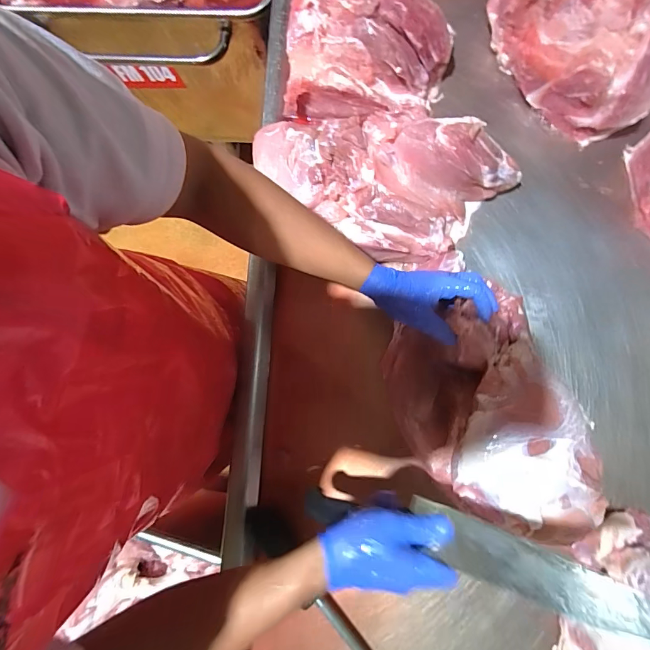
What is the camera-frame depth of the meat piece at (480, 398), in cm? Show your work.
Edge pixels: (442, 311), (569, 543)
Physical size parallel to the image plane ≈ 32.9 cm
Apparent size = √((569 - 442)² + (543 - 311)²) = 264 px
Focal length ≈ 370 px
Depth = focal length · physical size / apparent size = 370 · 32.9 / 264 = 46.1 cm
